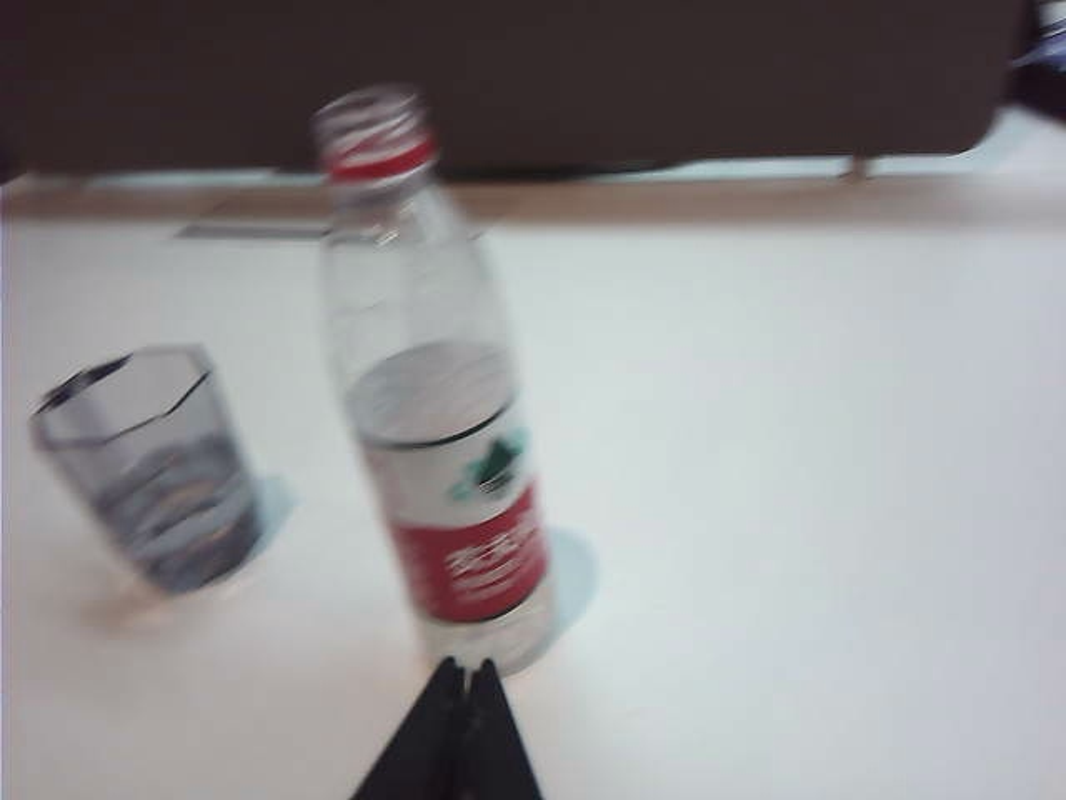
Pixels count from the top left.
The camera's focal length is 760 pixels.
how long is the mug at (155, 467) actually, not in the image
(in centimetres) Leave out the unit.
12.5
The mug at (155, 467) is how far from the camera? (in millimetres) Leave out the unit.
352
